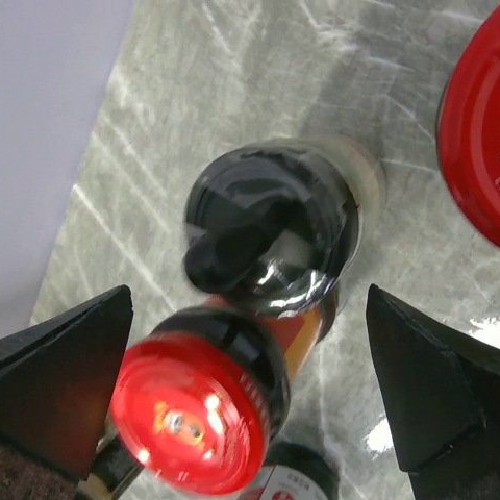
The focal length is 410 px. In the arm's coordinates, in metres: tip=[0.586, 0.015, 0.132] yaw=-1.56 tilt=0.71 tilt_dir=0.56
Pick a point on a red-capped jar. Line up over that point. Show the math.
Red-capped jar: at (201, 400)
Where the gripper would land: (246, 298)
Gap right in the image ≈ -0.005 m
Gap up in the image ≈ -0.029 m
Image right, in the arm's axes = (cos(yaw), sin(yaw)) = (cos(-1.56), sin(-1.56)) = (0.011, -1.000)
Image up, in the arm's axes = (-sin(yaw), cos(yaw)) = (1.000, 0.011)
Move = gap right · image right + gap up · image up = -0.005 · (0.011, -1.000) + (-0.029) · (1.000, 0.011) = (-0.029, 0.005) m
New position = tip + move = (0.586, 0.015) + (-0.029, 0.005) = (0.557, 0.020) m
Length of the move = √((-0.029)² + 0.005²) = 0.029 m
Lined up before the move (within 0.02 m)? 0.029 ≥ 0.02, so no
